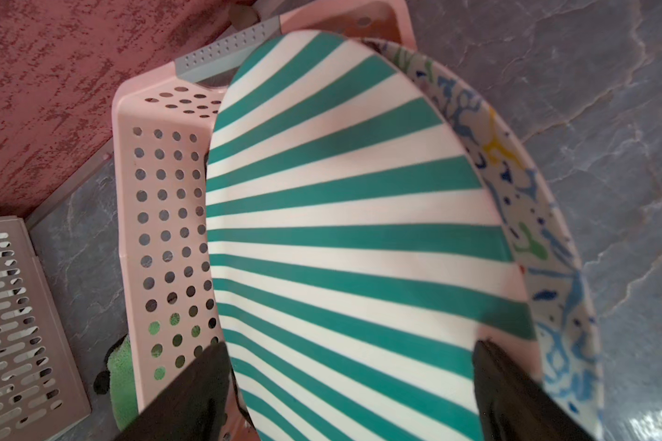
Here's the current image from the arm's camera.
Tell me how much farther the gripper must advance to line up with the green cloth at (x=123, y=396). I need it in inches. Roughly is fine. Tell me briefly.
About 4 inches, forward only.
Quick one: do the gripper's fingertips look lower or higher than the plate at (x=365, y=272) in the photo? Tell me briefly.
In the photo, the gripper's fingertips appear lower than the plate at (x=365, y=272).
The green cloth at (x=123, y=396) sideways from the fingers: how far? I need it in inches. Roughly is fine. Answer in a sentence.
It comes to 8 inches to the left.
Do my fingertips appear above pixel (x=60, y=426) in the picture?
Yes.
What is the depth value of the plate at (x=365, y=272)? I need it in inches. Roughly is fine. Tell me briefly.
Estimated at 5 inches.
